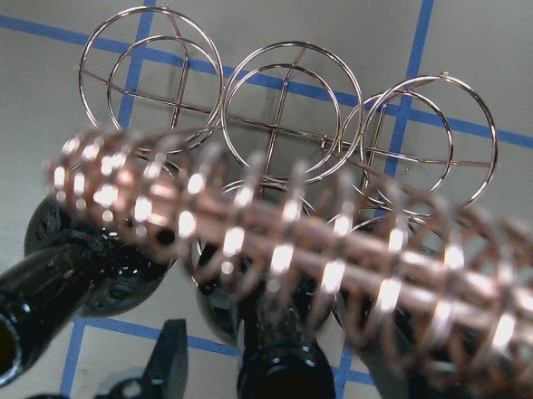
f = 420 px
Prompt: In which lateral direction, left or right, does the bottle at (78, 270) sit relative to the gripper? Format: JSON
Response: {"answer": "left"}

